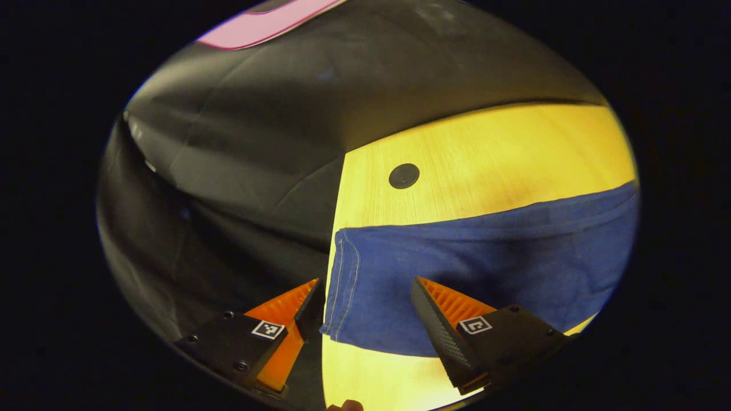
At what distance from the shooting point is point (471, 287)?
12.3cm

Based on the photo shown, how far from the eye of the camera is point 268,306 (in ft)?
0.270

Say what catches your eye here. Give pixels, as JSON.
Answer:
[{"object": "like cap", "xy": [404, 176]}]

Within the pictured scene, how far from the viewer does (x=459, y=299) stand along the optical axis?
3.53 inches

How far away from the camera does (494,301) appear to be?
10.3 cm
